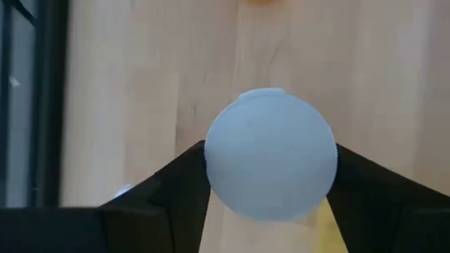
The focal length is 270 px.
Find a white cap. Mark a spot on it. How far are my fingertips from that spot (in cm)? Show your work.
Where the fingertips would meet: pixel (267, 153), depth ≈ 11.0 cm
White cap: pixel (270, 154), depth ≈ 8.8 cm
Ahead = object depth - fingertip depth = 8.8 - 11.0 = -2.2 cm
Right of the fingertips ≈ -0.1 cm
Down from the fingertips ≈ -0.4 cm
Straight-line distance = √(ahead² + right² + down²) = √((-2.2)² + (-0.1)² + (-0.4)²) = 2.2 cm
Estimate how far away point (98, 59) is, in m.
0.241
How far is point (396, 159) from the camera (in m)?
0.198
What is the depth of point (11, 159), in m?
0.257
